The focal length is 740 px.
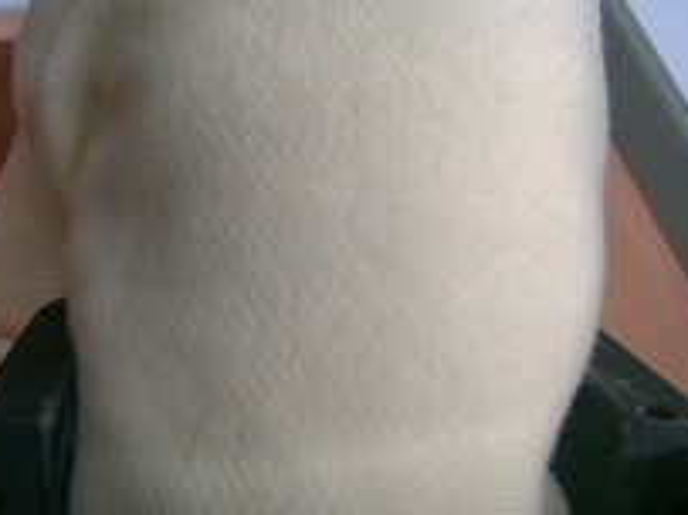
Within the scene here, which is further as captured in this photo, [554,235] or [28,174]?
[28,174]

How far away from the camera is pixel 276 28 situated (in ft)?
0.23

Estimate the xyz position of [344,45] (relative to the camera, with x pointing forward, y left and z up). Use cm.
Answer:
(6.9, 0.0, 1.9)

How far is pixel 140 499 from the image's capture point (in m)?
0.07

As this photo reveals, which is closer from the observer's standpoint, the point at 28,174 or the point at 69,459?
the point at 69,459

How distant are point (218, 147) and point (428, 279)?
0.074ft

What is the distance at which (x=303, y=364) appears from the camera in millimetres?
65

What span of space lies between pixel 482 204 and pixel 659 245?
0.07 metres

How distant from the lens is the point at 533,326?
70 mm

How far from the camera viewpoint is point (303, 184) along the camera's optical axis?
0.07 metres

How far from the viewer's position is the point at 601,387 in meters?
0.08

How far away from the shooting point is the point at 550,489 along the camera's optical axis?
0.07 m

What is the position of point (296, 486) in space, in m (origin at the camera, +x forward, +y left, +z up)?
(0.064, 0.004, -0.020)

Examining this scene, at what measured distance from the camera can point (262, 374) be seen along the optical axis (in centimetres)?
6.6

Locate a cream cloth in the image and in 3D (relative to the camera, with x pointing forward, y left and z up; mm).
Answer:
[316, 282], at (66, 3, -2)

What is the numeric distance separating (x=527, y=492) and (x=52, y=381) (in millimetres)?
49

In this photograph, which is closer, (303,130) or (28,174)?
(303,130)
